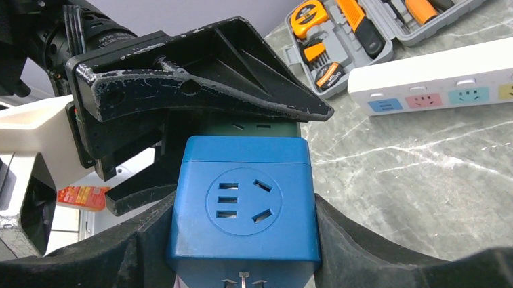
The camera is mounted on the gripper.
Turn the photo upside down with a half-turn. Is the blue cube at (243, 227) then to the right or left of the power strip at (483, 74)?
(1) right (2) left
(1) right
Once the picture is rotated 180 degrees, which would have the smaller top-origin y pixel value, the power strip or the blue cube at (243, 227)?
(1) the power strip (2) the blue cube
(2) the blue cube
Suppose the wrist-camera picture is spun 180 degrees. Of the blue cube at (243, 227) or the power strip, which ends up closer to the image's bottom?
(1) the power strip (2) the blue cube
(1) the power strip
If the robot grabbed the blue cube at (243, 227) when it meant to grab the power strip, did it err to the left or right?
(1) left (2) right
(1) left
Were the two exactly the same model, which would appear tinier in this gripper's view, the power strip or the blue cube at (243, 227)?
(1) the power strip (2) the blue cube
(1) the power strip
